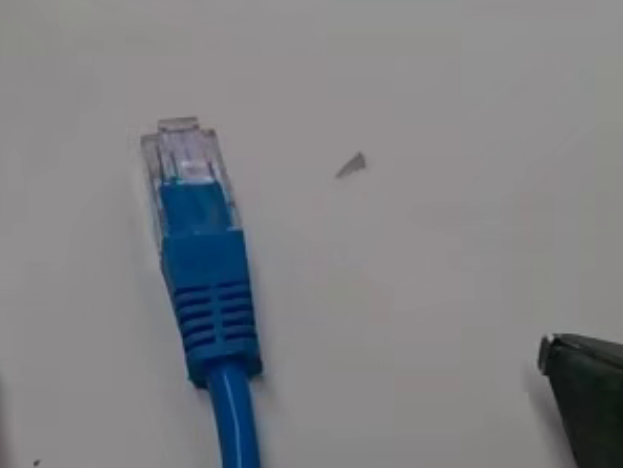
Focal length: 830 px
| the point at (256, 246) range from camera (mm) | 125 |
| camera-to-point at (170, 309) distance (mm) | 115 |
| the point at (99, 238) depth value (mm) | 121 |
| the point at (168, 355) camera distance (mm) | 110 |
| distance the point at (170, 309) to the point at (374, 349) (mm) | 29 |
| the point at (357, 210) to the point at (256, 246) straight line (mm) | 18 |
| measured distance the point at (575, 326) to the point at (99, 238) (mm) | 70 |
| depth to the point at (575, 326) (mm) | 125 |
